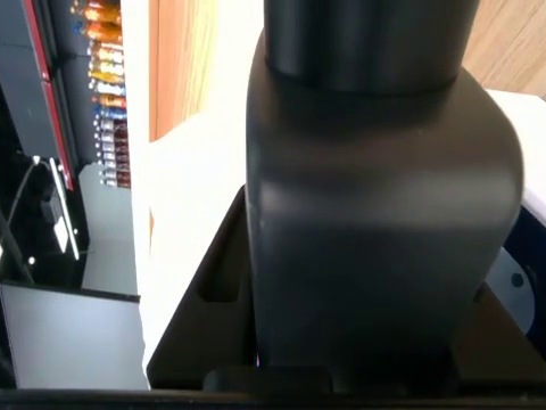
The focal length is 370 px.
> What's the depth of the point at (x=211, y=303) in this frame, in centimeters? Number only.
8.1
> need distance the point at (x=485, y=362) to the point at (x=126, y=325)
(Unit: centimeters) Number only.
70.7
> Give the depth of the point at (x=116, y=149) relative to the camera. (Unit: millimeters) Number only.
2482
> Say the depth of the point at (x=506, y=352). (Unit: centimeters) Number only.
7.0
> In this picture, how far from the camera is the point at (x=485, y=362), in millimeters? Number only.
68
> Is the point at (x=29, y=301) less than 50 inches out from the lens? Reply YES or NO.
YES.
